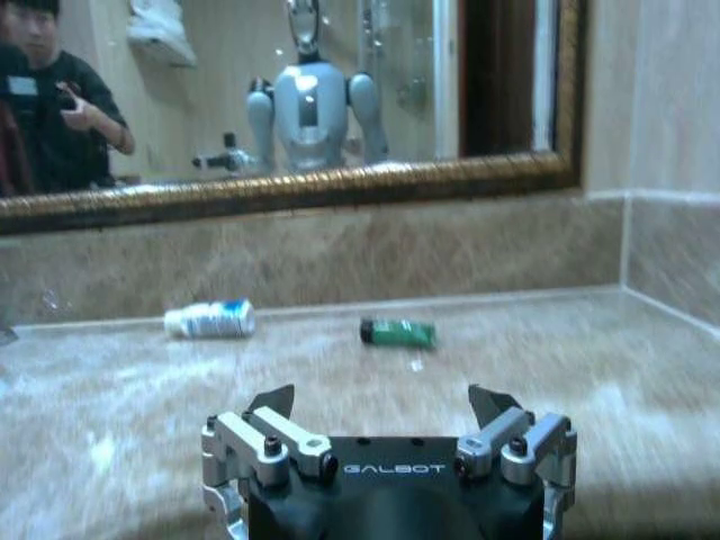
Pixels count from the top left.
Any white-and-blue tube in view? Answer in JSON. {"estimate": true}
Is pixel <529, 448> nearer to the point the photo was taken from than pixel <232, 264>? Answer in JSON. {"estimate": true}
Measure how far pixel <603, 82> and pixel <524, 262> are from each other. Use cm. Answer in JSON. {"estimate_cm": 25.1}
